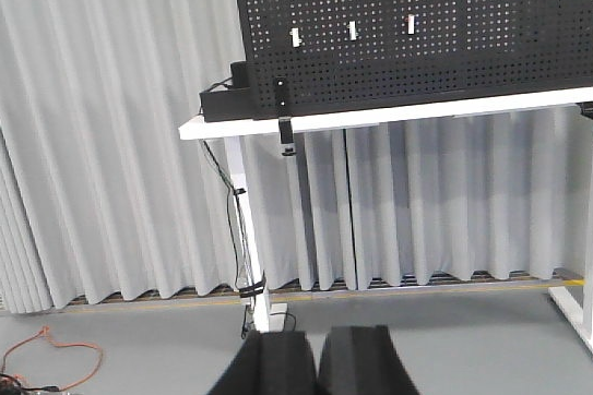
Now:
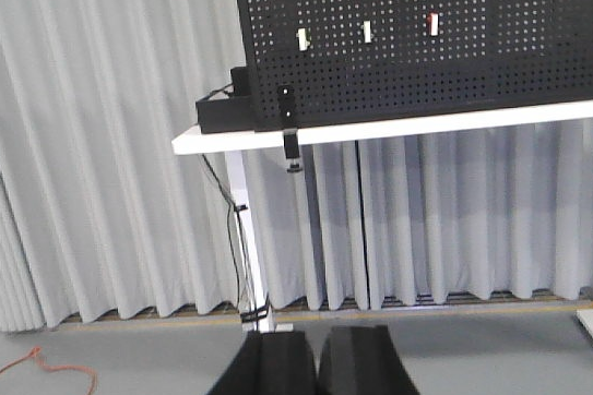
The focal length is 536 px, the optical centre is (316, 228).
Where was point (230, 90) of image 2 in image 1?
[230, 83]
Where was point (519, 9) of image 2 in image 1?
[485, 11]
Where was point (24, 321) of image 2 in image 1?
[32, 303]
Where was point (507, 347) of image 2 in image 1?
[484, 321]
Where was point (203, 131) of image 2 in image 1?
[206, 120]
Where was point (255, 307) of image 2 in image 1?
[252, 283]
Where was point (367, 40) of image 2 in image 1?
[352, 38]
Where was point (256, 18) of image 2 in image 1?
[254, 18]
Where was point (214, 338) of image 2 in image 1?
[213, 317]
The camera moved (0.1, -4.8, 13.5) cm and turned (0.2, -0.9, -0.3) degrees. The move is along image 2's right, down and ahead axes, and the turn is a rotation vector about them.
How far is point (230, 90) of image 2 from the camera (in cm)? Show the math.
In image 1: (230, 83)
Lens distortion: small
With the camera's turn undone = (230, 83) rotated by (-0.2, 0.9, 0.3) degrees = (239, 85)
Shift in x = 239 - 230 = 9 px, too small to triangulate
Depth by eye ~ 130.3 cm
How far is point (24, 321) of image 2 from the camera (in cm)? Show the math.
In image 1: (32, 303)
Lens distortion: small
With the camera's turn undone = (32, 303) rotated by (-0.2, 0.9, 0.3) degrees = (42, 303)
Shift in x = 42 - 24 = 18 px
Pixels from centre = 42 - 316 = -274 px
Depth = (focal length * move right - pixels from centre * move ahead) / shift = (536 * 0.1 - (-274) * 13.5) / 18 = (53.6 - (-3699)) / 18 = 3752.6 / 18 = 208.5 cm
